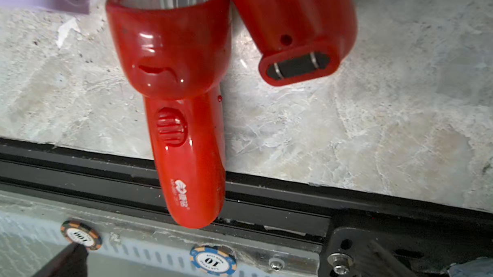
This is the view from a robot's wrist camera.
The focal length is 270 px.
Ignoring left-right and up-down, how far ahead of the fingers along the approach axis is the red flashlight at (170, 27)? Roughly is fine. Tell me briefly. -> About 3 cm.
to point at the red flashlight at (170, 27) how must the gripper move in left right and up down
Roughly is fine. Use a full sentence. -> The offset is 2 cm to the left and 7 cm up.
